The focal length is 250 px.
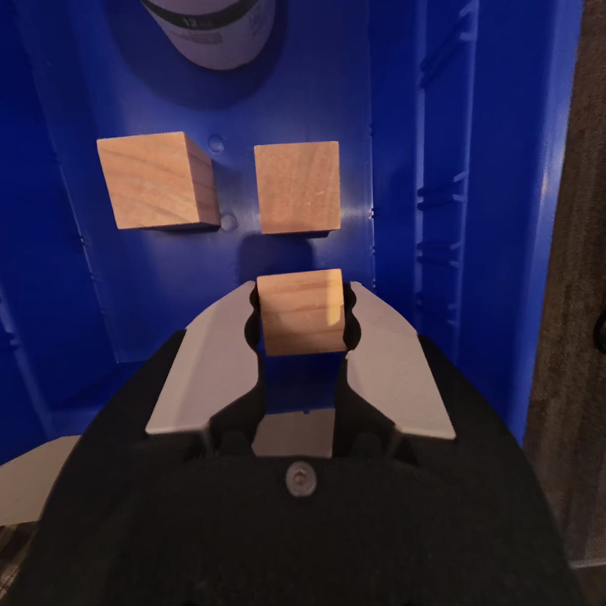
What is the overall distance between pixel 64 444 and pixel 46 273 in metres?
0.143

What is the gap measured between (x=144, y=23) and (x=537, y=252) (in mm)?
209

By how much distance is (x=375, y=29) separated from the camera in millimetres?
131

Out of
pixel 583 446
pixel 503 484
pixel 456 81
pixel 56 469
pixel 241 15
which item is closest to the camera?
pixel 503 484

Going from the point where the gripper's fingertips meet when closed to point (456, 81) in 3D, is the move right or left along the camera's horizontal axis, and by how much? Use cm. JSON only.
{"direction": "right", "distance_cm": 5.2}

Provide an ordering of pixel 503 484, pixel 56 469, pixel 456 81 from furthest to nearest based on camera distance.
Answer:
1. pixel 56 469
2. pixel 456 81
3. pixel 503 484

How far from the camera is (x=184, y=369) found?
7.6cm

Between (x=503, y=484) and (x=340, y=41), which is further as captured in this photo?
(x=340, y=41)

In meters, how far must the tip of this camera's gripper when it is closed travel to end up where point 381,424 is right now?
0.091

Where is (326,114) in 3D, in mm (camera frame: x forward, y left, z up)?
(146, -14, 108)

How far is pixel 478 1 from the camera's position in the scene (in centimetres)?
7.5

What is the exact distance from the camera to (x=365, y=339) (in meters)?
0.089

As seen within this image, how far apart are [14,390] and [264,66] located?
0.679 feet

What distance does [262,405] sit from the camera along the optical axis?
0.074 m

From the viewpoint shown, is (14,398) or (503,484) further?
(14,398)

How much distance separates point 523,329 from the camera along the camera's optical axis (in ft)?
0.244

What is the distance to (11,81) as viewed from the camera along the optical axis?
0.413 feet

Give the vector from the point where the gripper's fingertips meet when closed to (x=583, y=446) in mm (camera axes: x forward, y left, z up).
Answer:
(987, -1249, -649)

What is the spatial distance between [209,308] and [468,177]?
106mm

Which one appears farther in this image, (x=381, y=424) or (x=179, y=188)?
(x=179, y=188)

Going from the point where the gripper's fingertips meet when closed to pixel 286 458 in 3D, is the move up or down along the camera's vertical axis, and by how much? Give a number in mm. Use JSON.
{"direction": "down", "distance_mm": 41}

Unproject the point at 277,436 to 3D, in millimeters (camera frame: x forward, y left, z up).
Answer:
(199, 20, -105)

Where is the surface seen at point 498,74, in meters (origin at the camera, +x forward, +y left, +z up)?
(0.072, -0.055, 0.064)

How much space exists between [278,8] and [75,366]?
0.743 feet

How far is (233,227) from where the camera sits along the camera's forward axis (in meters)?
0.159

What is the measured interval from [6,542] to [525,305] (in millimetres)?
902

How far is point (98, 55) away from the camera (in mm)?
136
